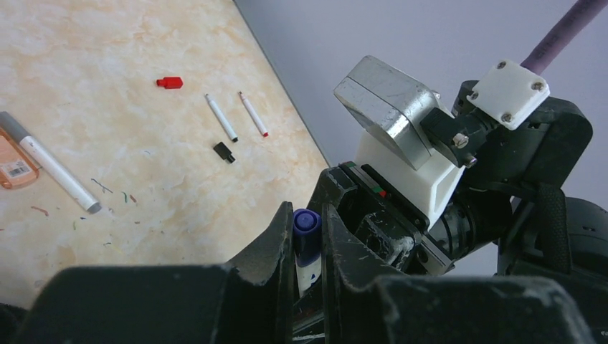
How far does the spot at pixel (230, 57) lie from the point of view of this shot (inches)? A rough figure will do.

Approximately 22in.

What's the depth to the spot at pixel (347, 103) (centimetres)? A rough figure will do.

Approximately 13cm.

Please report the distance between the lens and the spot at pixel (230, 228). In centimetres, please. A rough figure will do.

Approximately 41cm.

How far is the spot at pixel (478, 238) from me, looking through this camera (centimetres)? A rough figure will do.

Approximately 20cm.

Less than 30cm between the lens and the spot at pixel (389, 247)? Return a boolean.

True

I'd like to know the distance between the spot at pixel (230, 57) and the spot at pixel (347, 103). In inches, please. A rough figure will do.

Approximately 19in.

